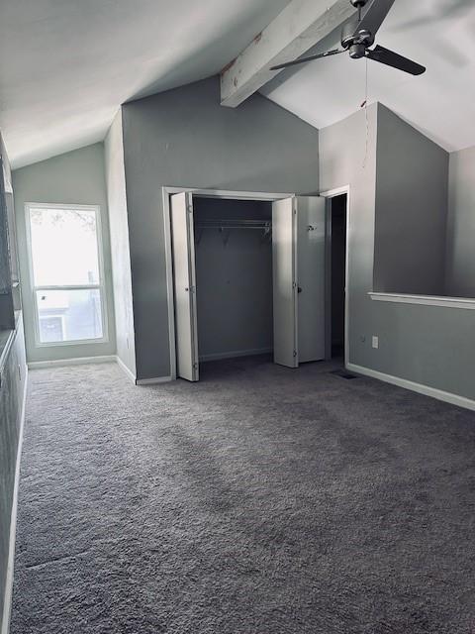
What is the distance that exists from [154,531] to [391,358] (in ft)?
10.0

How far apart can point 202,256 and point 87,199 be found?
1.64m

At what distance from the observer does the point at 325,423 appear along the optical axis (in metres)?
3.27

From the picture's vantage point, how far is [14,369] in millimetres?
2879

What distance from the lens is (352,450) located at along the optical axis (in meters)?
2.79

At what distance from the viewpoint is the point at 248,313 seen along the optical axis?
5.77m

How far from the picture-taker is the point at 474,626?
1435mm

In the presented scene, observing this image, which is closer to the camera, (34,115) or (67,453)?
(67,453)

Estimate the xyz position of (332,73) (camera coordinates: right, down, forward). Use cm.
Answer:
(91, -235, 407)

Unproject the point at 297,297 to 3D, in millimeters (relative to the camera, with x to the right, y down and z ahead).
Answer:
(712, -229, 5004)

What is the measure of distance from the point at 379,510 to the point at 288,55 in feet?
11.1

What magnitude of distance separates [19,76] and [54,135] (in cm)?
169

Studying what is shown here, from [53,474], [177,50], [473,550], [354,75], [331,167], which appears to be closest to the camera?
[473,550]

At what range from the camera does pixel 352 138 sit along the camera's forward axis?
461cm

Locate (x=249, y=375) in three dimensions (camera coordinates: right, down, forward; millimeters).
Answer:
(138, 659, 4711)

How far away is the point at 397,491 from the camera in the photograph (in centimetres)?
228

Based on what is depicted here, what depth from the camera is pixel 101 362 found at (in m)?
5.60

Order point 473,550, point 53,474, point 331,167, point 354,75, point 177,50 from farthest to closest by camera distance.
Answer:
point 331,167 → point 354,75 → point 177,50 → point 53,474 → point 473,550

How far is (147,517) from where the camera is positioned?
6.91 feet

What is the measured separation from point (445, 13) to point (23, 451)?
4.24m

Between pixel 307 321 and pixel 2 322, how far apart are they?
336 centimetres

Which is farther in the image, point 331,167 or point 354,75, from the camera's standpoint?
point 331,167

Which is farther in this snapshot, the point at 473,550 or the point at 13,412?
the point at 13,412
